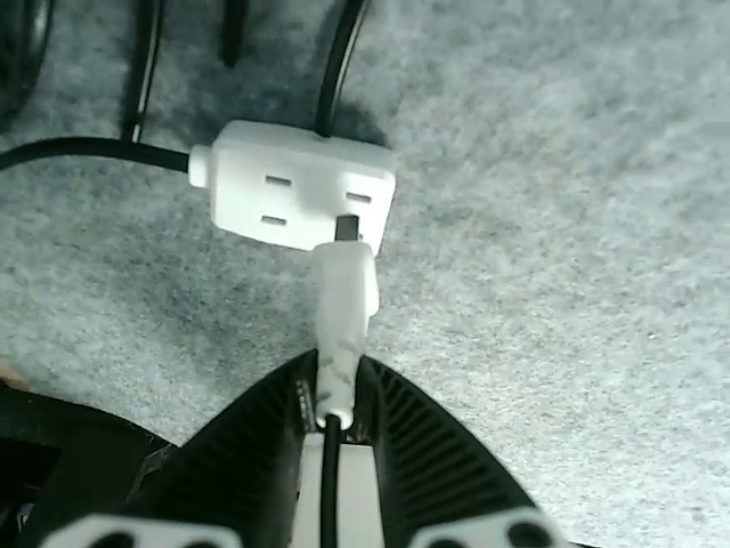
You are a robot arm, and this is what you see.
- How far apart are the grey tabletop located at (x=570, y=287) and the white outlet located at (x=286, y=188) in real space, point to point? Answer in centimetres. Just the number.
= 10.7
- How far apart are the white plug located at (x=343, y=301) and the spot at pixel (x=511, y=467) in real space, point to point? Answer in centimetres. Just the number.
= 19.4
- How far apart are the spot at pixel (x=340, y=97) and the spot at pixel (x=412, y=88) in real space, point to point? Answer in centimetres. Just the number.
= 2.0
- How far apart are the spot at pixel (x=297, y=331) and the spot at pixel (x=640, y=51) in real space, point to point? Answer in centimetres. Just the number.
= 14.6
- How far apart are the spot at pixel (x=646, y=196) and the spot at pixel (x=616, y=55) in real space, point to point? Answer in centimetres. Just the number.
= 4.7
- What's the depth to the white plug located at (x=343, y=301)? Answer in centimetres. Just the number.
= 12.5
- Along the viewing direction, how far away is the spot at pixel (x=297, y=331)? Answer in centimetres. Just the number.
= 20.5
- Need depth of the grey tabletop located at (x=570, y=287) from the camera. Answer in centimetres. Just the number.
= 18.4
